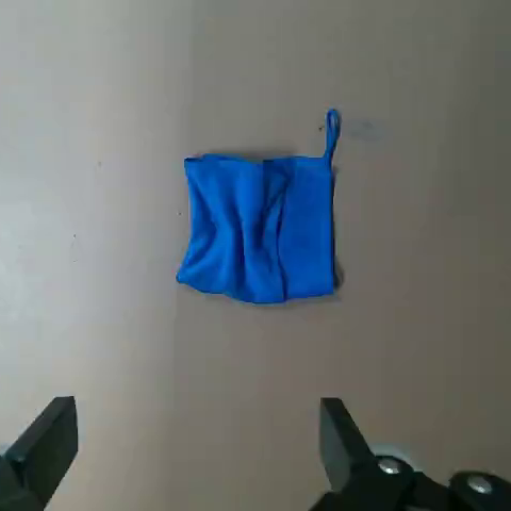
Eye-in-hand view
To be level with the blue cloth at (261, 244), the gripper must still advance 0.270 m.
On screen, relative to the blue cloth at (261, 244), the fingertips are lower.
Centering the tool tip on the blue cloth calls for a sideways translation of 0.045 m right.
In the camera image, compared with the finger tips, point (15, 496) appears lower.
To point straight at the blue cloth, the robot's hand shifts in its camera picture up.
